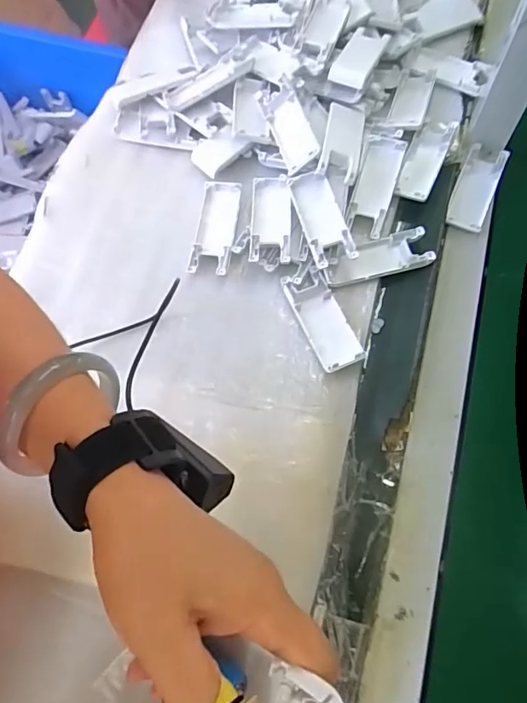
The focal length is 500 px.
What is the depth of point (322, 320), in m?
0.454
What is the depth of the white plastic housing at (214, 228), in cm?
50.2
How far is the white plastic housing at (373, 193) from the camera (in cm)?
50.9
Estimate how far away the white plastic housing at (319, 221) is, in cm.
48.9
